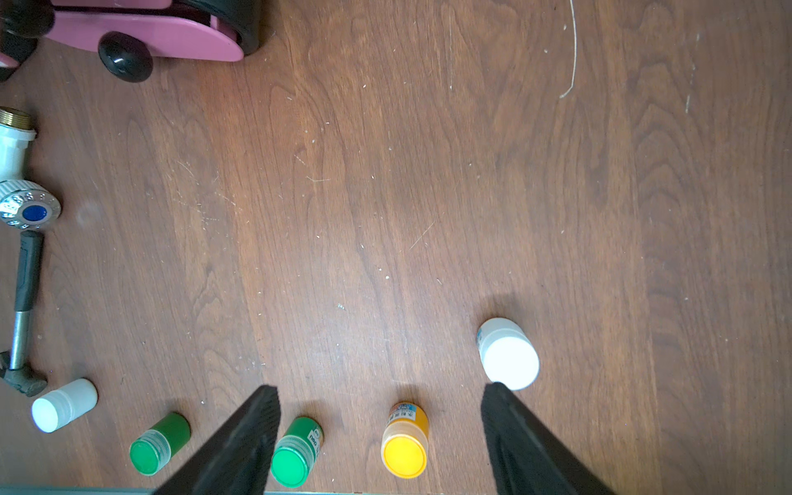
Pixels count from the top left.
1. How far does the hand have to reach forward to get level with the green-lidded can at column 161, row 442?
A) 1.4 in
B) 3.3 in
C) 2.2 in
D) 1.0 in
B)
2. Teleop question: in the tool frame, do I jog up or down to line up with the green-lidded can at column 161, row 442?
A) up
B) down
B)
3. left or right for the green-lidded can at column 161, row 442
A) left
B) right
A)
